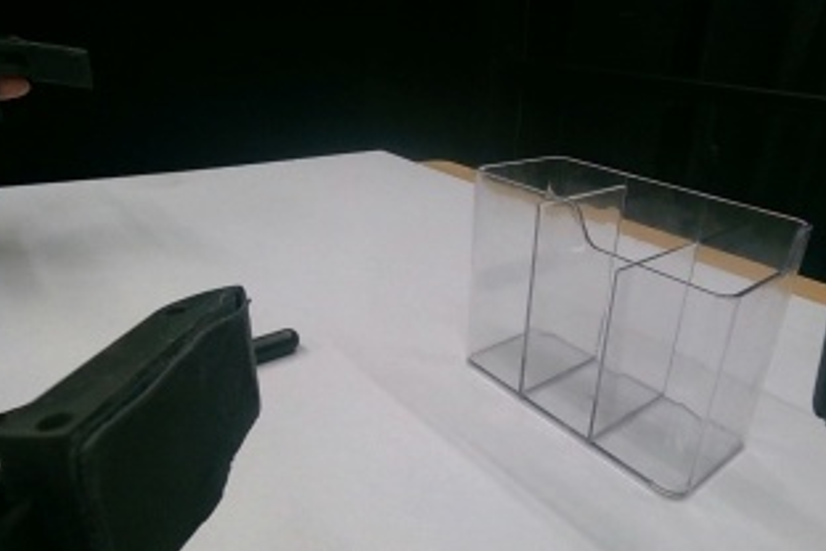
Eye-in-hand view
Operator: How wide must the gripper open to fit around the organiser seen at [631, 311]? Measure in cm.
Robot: 13 cm
